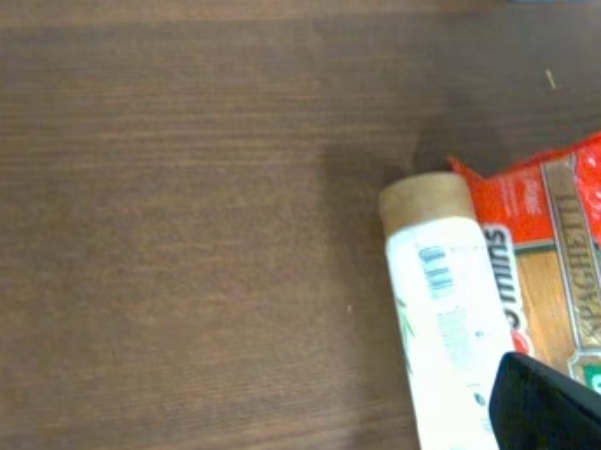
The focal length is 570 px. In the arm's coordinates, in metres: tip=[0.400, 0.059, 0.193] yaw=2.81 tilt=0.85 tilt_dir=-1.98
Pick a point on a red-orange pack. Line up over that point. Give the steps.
Red-orange pack: pixel (542, 203)
Where the gripper would land: (179, 408)
Offset right in the image: about 0.184 m
Offset up in the image: about 0.100 m
Image right, in the arm's axes = (cos(yaw), sin(yaw)) = (cos(2.81), sin(2.81)) = (-0.946, 0.326)
Image up, in the arm's axes = (-sin(yaw), cos(yaw)) = (-0.326, -0.946)
Move = offset right * image right + offset up * image up = 0.184 * (-0.946, 0.326) + 0.100 * (-0.326, -0.946) = (-0.207, -0.035) m
Target = tip + move = (0.400, 0.059) + (-0.207, -0.035) = (0.193, 0.024) m
Length of the move = sqrt((-0.207)^2 + (-0.035)^2) = 0.210 m
Already lined up (within 0.02 m)? 0.210 >= 0.02, so no
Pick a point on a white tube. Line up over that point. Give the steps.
White tube: pixel (456, 342)
Where the gripper would land: (179, 408)
Offset right in the image: about 0.131 m
Offset up in the image: about 0.030 m
Image right, in the arm's axes = (cos(yaw), sin(yaw)) = (cos(2.81), sin(2.81)) = (-0.946, 0.326)
Image up, in the arm's axes = (-sin(yaw), cos(yaw)) = (-0.326, -0.946)
Move = offset right * image right + offset up * image up = 0.131 * (-0.946, 0.326) + 0.030 * (-0.326, -0.946) = (-0.134, 0.014) m
Target = tip + move = (0.400, 0.059) + (-0.134, 0.014) = (0.266, 0.073) m
Length of the move = sqrt((-0.134)^2 + 0.014^2) = 0.135 m
Already lined up (within 0.02 m)? 0.135 >= 0.02, so no
